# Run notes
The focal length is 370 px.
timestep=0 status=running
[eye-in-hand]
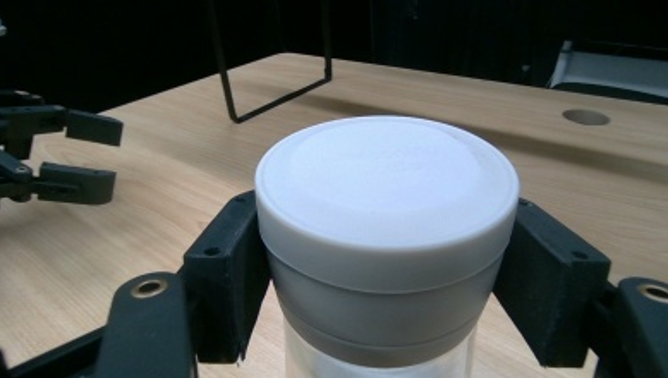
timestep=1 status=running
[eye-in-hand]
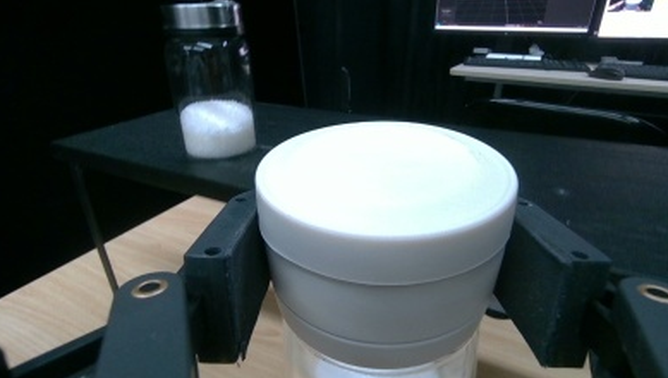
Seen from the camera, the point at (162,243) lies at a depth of 47.8 cm.
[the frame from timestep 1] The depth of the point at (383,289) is 6.7 cm.
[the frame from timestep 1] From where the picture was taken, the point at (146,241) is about 48.0 cm away.
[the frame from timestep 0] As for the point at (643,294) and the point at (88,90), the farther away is the point at (88,90).
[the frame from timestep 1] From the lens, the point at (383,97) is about 234.5 cm away.
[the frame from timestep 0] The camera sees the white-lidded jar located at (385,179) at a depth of 7.5 cm.
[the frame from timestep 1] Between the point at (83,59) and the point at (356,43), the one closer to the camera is the point at (83,59).
